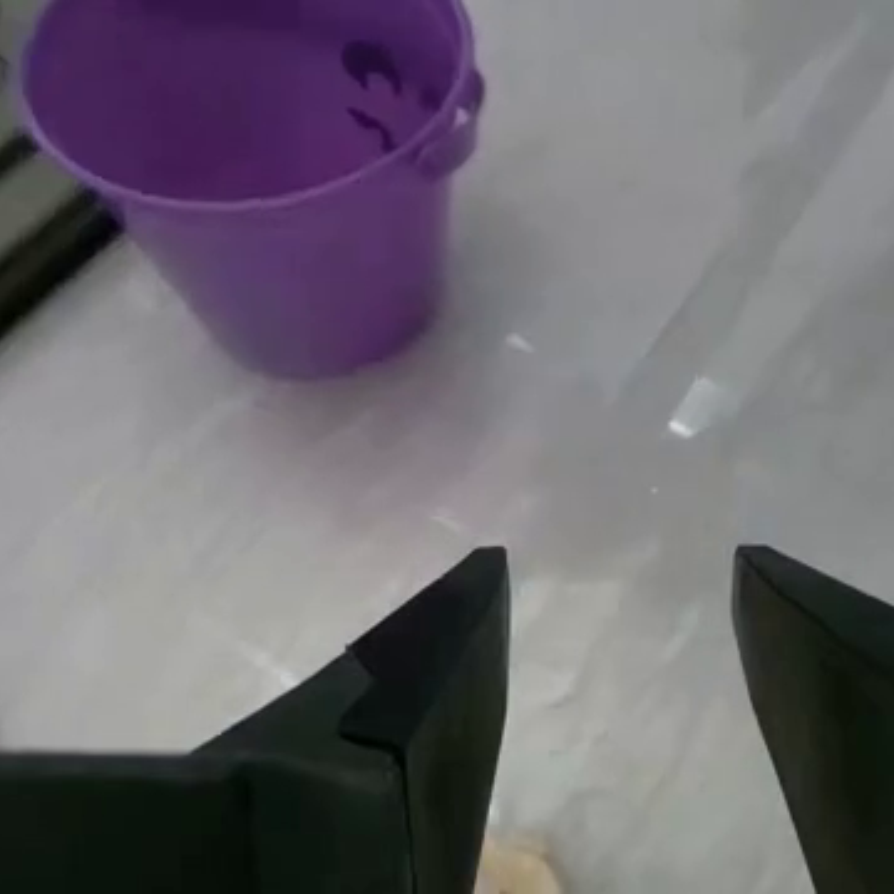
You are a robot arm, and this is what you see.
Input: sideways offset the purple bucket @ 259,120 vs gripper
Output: left by 0.136 meters
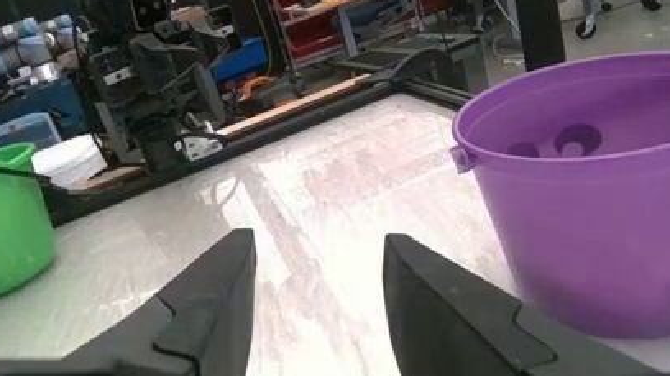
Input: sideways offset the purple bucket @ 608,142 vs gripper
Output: right by 0.207 meters
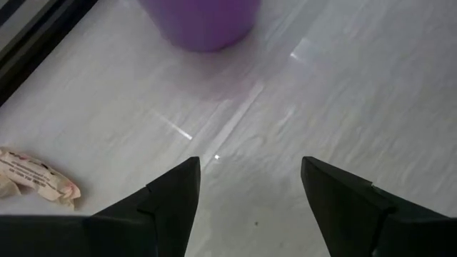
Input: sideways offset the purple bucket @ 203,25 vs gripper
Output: left by 0.031 meters
